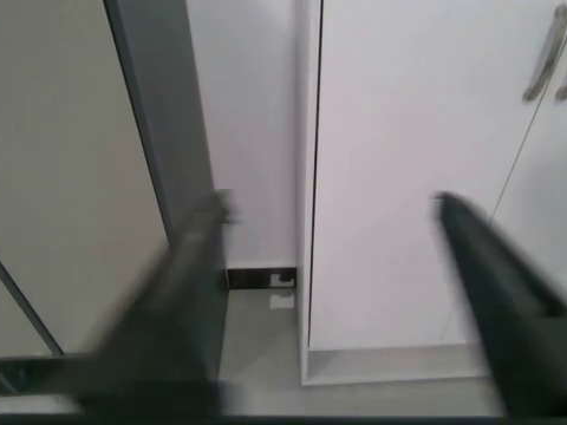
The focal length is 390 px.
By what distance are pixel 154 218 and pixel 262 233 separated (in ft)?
1.28

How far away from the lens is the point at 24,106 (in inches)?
16.92

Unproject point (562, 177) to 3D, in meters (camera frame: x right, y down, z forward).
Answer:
(0.372, -0.046, 0.488)

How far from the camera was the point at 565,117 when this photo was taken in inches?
17.03

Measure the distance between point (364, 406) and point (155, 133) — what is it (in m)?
0.61

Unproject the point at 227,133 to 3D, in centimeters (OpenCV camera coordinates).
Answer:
(-10.5, -14.8, 73.6)

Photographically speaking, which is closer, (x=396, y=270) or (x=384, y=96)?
(x=384, y=96)

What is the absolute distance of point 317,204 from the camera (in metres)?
0.48

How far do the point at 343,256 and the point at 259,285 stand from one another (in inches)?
16.55

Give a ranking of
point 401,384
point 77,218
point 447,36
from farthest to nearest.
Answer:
point 401,384, point 77,218, point 447,36

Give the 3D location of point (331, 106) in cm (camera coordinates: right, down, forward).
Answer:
(5.1, -11.2, 40.7)

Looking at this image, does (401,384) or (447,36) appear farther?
(401,384)

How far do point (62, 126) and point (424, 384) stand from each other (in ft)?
2.46

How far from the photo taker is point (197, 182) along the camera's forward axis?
2.239 ft

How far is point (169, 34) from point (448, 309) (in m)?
0.61

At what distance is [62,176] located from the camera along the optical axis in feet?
1.57

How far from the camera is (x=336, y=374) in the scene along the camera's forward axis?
0.76 meters

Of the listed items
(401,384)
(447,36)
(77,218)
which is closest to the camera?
(447,36)

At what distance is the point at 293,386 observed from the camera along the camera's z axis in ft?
2.49

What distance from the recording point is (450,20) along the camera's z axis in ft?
1.20

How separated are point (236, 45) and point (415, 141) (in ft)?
1.26

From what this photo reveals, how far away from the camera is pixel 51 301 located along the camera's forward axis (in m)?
0.61

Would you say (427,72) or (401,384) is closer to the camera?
(427,72)
